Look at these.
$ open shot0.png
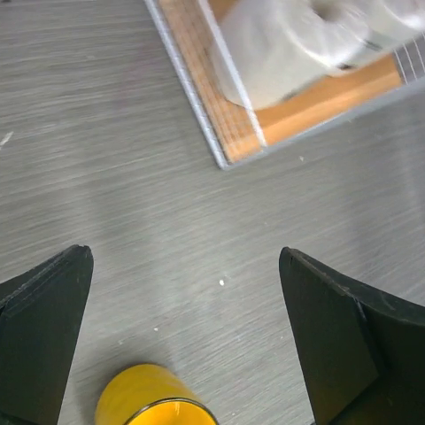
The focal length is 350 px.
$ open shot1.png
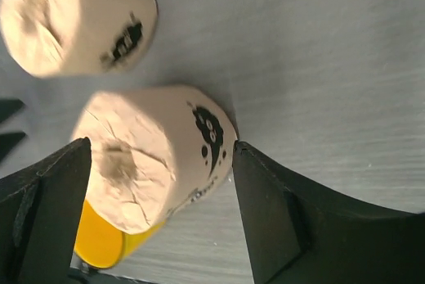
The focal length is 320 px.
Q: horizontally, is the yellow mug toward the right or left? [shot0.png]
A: Left.
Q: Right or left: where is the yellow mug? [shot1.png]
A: Left.
